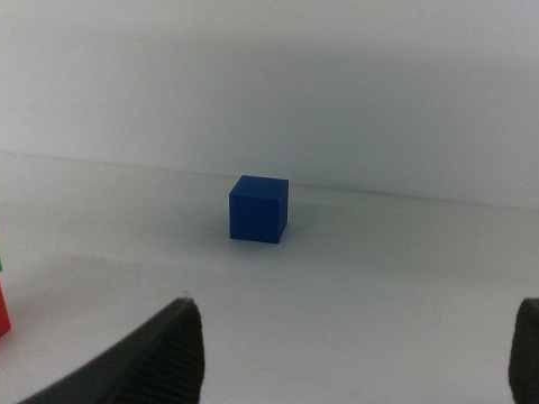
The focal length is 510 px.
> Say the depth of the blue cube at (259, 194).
50.1 centimeters
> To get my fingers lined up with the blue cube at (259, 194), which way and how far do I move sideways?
7.7 centimeters left
